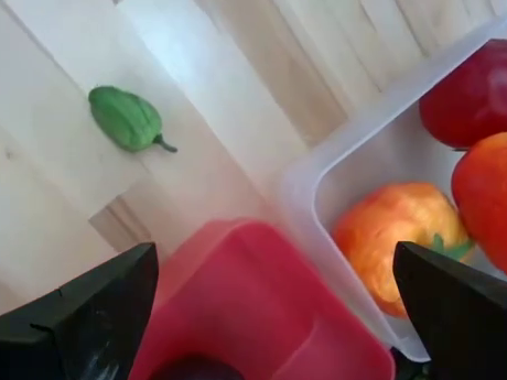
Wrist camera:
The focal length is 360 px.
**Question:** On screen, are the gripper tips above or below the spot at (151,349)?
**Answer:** The gripper tips appear above the spot at (151,349) in the 2D image.

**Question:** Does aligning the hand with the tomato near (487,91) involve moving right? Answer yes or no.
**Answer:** Yes.

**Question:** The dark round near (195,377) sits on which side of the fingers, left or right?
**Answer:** Aligning the TCP with the dark round near (195,377) requires a shift to the left.

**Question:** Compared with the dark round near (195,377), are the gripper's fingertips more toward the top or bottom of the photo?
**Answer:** The gripper's fingertips are closer to the top edge than the dark round near (195,377).

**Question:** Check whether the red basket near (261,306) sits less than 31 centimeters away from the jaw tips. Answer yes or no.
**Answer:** Yes.

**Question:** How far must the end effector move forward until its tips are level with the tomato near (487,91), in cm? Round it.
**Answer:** For the fingertips to be even with the tomato near (487,91), the arm must advance 11 centimeters.

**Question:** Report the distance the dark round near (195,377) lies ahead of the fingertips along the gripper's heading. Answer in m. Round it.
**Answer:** To be level with the dark round near (195,377), the gripper must still advance 0.04 meters.

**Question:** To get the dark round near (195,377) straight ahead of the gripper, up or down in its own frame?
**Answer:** In the gripper frame, the vertical direction toward the dark round near (195,377) is down.

